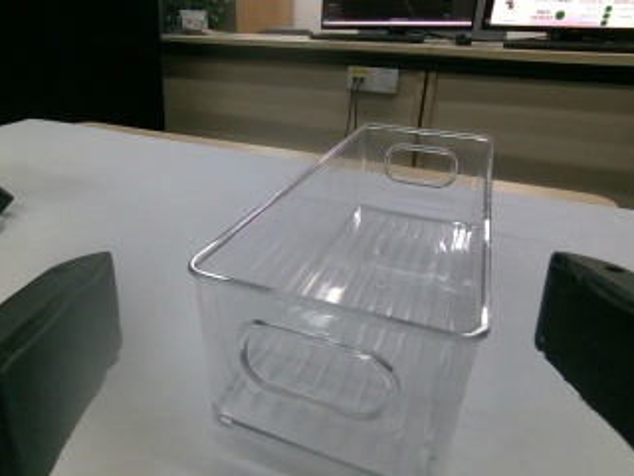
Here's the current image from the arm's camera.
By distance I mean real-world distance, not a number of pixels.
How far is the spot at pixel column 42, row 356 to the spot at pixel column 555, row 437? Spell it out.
one hundred ninety-eight millimetres
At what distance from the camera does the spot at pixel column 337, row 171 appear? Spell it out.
three hundred three millimetres
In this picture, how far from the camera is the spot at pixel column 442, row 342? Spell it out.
one hundred twenty-five millimetres
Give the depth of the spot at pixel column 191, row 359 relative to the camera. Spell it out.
two hundred eleven millimetres
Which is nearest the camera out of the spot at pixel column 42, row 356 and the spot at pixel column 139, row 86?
the spot at pixel column 42, row 356
